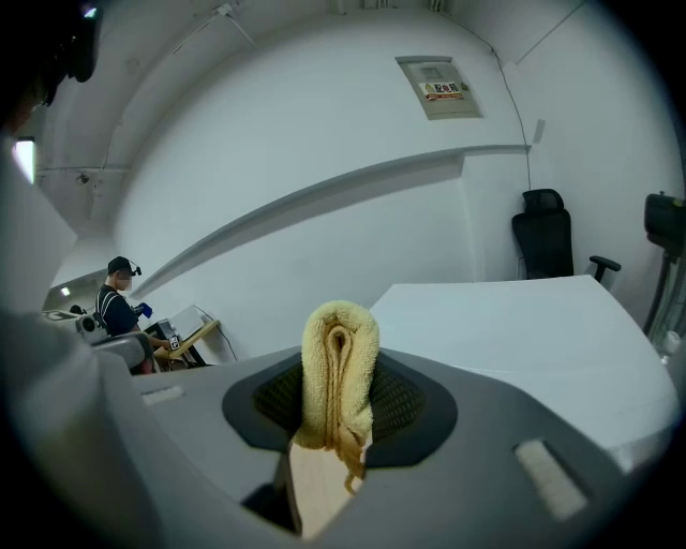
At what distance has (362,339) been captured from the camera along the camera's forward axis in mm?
86

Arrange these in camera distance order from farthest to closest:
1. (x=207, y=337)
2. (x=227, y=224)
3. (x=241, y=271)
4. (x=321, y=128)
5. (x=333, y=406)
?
(x=207, y=337)
(x=241, y=271)
(x=227, y=224)
(x=321, y=128)
(x=333, y=406)

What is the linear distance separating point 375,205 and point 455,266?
713 millimetres

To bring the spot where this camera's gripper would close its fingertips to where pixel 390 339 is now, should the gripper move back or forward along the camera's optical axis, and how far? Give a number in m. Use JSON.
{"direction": "forward", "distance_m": 0.118}

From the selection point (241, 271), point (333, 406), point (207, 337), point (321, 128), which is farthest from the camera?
point (207, 337)

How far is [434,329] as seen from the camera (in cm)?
21.1

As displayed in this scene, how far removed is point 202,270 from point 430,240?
6.837ft

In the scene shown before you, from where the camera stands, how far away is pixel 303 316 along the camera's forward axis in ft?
4.304

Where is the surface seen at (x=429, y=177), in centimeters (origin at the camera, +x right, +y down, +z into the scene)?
(57.0, -61.2, 90.6)

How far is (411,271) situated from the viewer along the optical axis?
1.090 m

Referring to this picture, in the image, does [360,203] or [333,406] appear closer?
[333,406]

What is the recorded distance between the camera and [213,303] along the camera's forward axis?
57.45 inches

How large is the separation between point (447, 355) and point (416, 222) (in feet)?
3.315

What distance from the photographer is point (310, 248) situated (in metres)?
1.149

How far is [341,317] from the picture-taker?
89 millimetres

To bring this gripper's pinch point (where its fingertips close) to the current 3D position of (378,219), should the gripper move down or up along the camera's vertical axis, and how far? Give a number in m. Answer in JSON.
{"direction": "up", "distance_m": 0.393}

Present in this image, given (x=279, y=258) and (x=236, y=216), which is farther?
(x=279, y=258)

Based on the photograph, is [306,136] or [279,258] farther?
[279,258]

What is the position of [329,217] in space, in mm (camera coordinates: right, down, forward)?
(-86, -365, 1074)

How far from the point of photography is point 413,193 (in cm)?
95.3

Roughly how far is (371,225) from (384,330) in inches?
35.55

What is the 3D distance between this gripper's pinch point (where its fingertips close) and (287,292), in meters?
1.250

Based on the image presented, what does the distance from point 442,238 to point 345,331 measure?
3.831 ft

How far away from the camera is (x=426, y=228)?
1.003 meters

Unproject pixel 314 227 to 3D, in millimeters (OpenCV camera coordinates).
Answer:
(-193, -300, 1107)

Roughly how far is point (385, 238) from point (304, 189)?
1.978 feet

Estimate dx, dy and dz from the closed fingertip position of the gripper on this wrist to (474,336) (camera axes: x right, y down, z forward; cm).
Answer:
(17.8, 3.2, 6.2)
